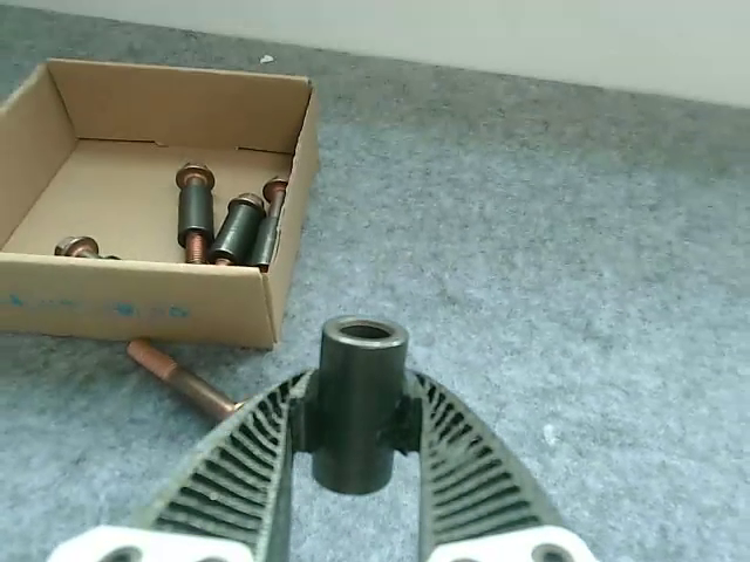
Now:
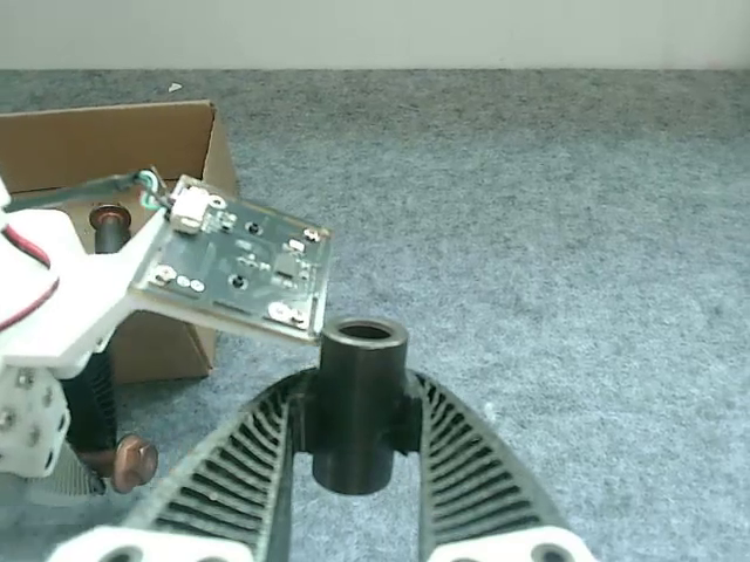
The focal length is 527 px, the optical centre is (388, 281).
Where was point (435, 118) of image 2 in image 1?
[521, 127]
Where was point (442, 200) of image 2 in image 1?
[520, 212]
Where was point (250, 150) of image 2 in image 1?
[334, 132]
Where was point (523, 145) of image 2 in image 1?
[609, 168]
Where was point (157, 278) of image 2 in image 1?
moved
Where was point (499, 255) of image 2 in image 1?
[573, 276]
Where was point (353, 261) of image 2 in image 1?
[425, 259]
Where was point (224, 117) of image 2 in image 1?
[316, 96]
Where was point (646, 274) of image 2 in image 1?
[724, 320]
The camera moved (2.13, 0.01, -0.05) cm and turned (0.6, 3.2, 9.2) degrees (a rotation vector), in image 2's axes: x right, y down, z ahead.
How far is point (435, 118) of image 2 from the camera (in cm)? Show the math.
Match in image 1: (521, 127)
Lens distortion: small
With the camera's turn undone = (521, 127) rotated by (-0.6, -3.2, -9.2) degrees = (464, 118)
Shift in x = 464 − 435 = 29 px
Pixels from centre = 464 − 388 = 76 px
Depth = (focal length × move right − pixels from centre × move ahead) ÷ shift = (527 × 2.13 − 76 × (-0.05)) ÷ 29 = (1122.51 − (-3.8)) ÷ 29 = 1126.31 ÷ 29 = 38.8 cm
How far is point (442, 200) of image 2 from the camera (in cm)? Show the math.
Match in image 1: (520, 212)
Lens distortion: small
With the camera's turn undone = (520, 212) rotated by (-0.6, -3.2, -9.2) degrees = (477, 201)
Shift in x = 477 − 442 = 35 px
Pixels from centre = 477 − 388 = 89 px
Depth = (focal length × move right − pixels from centre × move ahead) ÷ shift = (527 × 2.13 − 89 × (-0.05)) ÷ 35 = (1122.51 − (-4.45)) ÷ 35 = 1126.96 ÷ 35 = 32.2 cm
